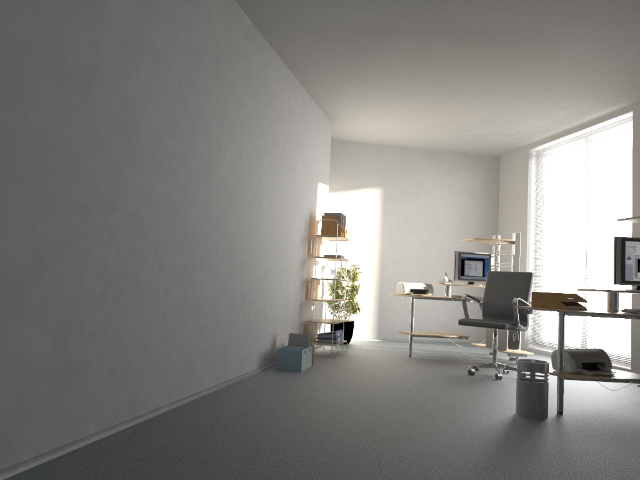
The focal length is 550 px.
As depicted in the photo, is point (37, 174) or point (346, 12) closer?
point (37, 174)

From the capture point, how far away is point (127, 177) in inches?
118

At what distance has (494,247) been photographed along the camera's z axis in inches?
288

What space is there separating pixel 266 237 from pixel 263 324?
2.65ft

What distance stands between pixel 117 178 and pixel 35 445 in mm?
1334

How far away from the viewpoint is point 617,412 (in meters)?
4.03

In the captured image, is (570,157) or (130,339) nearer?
(130,339)

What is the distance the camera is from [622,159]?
6.59 m

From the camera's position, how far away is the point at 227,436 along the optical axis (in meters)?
2.96

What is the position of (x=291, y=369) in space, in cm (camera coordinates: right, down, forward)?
(-27, 122, 521)

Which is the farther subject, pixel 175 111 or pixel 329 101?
pixel 329 101

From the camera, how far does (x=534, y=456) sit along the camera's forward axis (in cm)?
287

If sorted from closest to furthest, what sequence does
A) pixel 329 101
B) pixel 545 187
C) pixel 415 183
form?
1. pixel 329 101
2. pixel 545 187
3. pixel 415 183

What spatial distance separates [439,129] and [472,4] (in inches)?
134

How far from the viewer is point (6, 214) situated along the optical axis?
2.22 m

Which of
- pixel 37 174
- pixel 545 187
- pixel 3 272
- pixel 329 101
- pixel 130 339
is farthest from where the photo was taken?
pixel 545 187

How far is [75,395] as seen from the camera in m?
2.66

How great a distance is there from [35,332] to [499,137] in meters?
6.84

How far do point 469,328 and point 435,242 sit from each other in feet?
4.75

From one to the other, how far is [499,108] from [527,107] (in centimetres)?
32

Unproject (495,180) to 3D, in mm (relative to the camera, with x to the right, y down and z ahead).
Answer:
(2822, -961, 8921)

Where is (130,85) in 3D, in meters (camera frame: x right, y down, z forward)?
(-1.03, -0.84, 3.01)

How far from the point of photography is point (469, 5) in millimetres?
4206
